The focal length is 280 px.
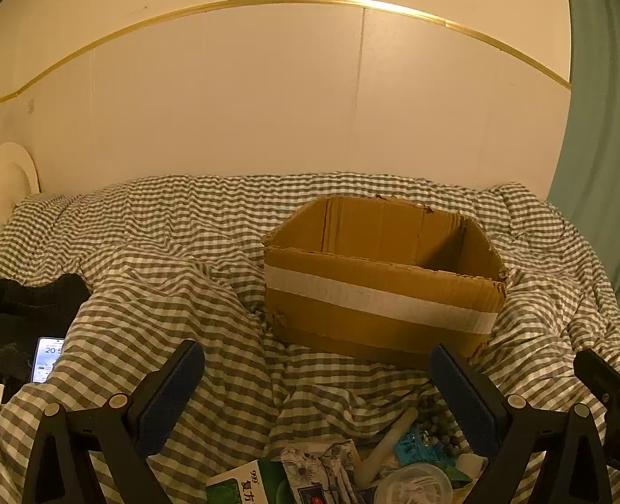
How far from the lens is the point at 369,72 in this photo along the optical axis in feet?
1.81

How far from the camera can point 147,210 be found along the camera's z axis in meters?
0.60

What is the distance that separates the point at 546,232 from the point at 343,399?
70.0cm

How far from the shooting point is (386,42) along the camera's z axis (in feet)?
1.65

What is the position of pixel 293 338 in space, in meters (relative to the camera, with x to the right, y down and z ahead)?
(-0.022, 0.114, 0.349)

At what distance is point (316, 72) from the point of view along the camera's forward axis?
563 mm

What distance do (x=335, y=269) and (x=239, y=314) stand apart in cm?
16.4

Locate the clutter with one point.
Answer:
[372,481]

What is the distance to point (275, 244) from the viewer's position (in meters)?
0.32

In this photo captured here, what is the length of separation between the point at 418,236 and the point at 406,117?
0.35m

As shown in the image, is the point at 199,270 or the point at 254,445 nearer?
the point at 254,445

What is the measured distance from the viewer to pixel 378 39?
0.50m

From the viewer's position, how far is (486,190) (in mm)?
638

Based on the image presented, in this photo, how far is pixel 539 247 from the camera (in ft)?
1.81

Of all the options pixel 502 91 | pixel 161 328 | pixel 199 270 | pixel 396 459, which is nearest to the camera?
pixel 396 459

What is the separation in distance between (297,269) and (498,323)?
31.2 centimetres

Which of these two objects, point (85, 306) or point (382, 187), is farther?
point (382, 187)

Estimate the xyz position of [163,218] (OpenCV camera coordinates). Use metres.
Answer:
(-0.354, -0.084, 0.590)
